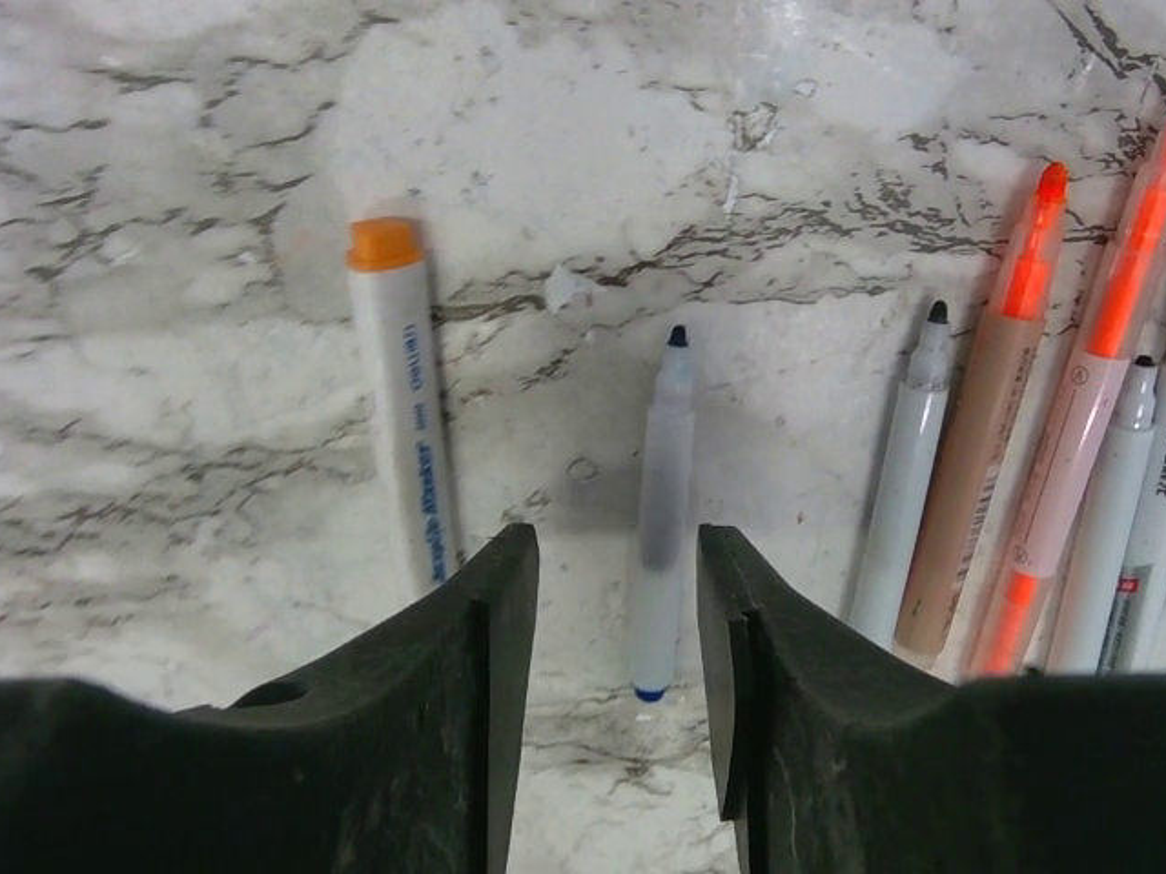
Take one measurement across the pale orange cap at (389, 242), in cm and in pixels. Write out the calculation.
Actual size ~ 1.1 cm
Edges: (350, 247), (417, 240)
Apparent size = sqrt((417 - 350)**2 + (247 - 240)**2) = 67 px
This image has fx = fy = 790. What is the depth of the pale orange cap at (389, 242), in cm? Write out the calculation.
Distance from the camera = focal length * actual size / apparent size = 790 * 1.1 / 67 = 13.0 cm
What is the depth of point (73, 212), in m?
0.136
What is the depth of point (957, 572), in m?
0.162
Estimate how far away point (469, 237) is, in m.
0.139
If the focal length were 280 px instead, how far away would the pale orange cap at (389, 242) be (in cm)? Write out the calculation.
Distance from the camera = focal length * actual size / apparent size = 280 * 1.1 / 67 = 4.6 cm
